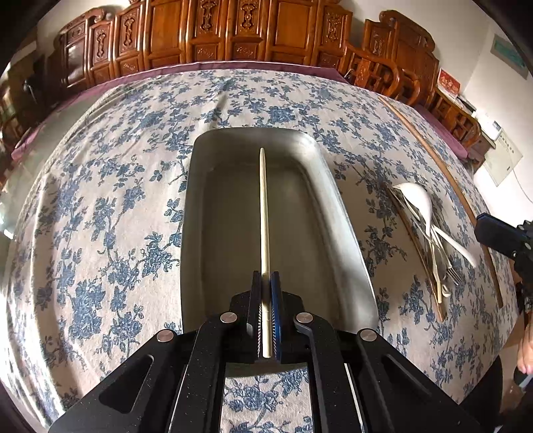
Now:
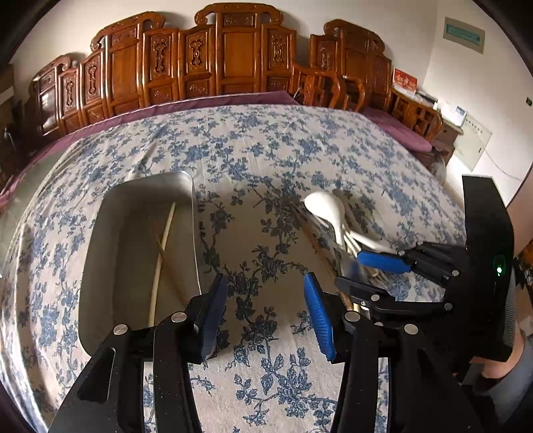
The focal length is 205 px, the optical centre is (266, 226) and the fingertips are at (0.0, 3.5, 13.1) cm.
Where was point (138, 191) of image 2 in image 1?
[234, 142]
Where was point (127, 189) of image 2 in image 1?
[222, 137]
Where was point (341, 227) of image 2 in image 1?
[431, 220]
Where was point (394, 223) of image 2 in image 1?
[455, 224]
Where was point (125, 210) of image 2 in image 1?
[213, 164]
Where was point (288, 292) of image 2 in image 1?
[396, 275]
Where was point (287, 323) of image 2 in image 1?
[396, 304]
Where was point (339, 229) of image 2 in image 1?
[429, 222]
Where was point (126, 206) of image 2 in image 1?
[216, 159]
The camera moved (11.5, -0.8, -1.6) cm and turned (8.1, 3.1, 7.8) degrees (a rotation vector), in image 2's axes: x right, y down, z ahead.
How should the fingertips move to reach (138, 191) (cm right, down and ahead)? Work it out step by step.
Match in image 1: (234, 142)
Lens distortion: too large to triangulate
Depth ≈ 22.6 cm
Right of the camera ≈ -16.6 cm
Down from the camera ≈ -4.6 cm
From the fingertips = (right, down, depth) − fingertips = (-16.6, -4.6, 22.6) − (0.0, 3.5, 13.1) = (-16.6, -8.1, 9.5) cm
Is that point where the fingertips would close? no
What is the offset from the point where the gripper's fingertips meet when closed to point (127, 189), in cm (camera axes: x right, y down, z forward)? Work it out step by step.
Match in image 1: (222, 137)
Lens distortion: too large to triangulate
Depth ≈ 21.7 cm
Right of the camera ≈ -17.8 cm
Down from the camera ≈ -4.9 cm
From the fingertips = (right, down, depth) − fingertips = (-17.8, -4.9, 21.7) − (0.0, 3.5, 13.1) = (-17.8, -8.4, 8.6) cm
Is that point where the fingertips would close? no
